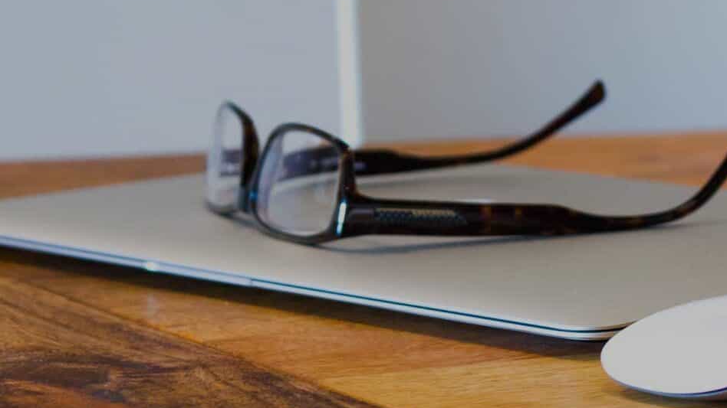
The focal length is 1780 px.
(1) Distance of the eyeglasses temple arm near <521, 214> from the lens (metres)? Tell me briefly.
Solution: Roughly 0.534 meters.
(2) Pick the nearer of the spot at <442, 350> and the eyeglasses near <338, 206>. Tell me briefly.
Solution: Should be the spot at <442, 350>.
(3) What's the distance from my viewpoint to the spot at <575, 226> (metres)? Tell me briefly.
Solution: Maybe 0.542 meters.
(4) The spot at <574, 308> is how far from the camera (metres)? Tell me briefly.
Solution: It's about 0.449 meters away.
(5) Along the viewing direction, how far away is the spot at <646, 335> (metres)? Tell me briefly.
Solution: About 0.414 meters from the camera.
